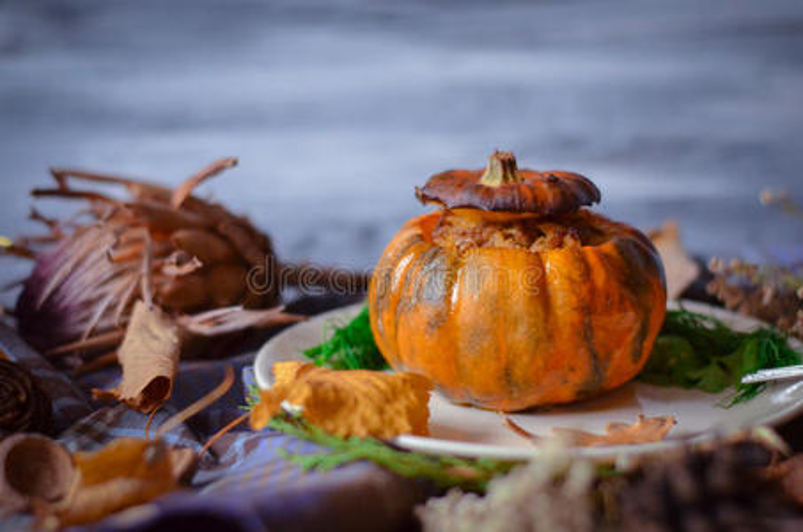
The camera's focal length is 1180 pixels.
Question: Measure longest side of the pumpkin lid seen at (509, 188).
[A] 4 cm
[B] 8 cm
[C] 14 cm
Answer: B

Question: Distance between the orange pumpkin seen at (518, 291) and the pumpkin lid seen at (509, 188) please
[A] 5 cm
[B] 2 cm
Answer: A

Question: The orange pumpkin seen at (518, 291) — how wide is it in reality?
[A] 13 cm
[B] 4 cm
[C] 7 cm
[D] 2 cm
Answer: A

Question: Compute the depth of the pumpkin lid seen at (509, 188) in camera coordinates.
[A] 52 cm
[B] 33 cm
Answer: A

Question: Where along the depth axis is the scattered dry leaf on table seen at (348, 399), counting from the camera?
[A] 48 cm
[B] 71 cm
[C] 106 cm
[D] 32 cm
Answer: A

